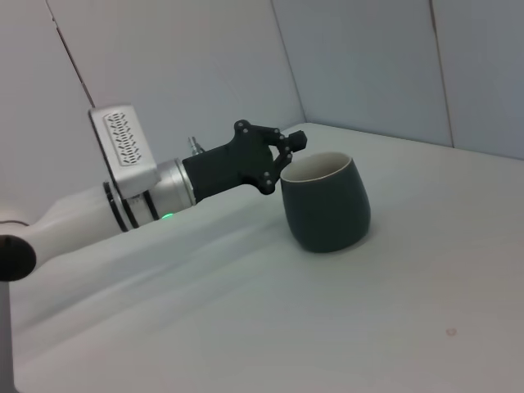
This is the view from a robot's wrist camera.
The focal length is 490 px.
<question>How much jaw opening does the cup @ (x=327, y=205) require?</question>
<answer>89 millimetres.</answer>
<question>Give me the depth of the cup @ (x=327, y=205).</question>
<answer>506 millimetres.</answer>
